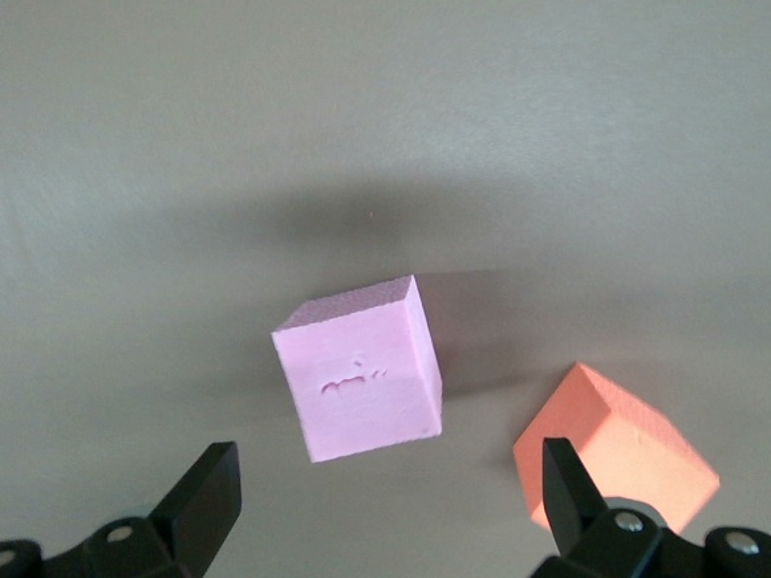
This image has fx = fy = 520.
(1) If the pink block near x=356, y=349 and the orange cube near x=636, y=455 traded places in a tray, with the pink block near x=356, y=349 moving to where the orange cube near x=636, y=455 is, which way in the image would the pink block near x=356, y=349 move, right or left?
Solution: Right.
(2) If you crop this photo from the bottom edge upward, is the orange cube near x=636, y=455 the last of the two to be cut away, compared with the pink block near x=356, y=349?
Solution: No.
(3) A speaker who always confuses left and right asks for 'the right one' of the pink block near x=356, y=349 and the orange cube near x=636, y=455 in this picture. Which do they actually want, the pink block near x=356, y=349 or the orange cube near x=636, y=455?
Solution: The pink block.
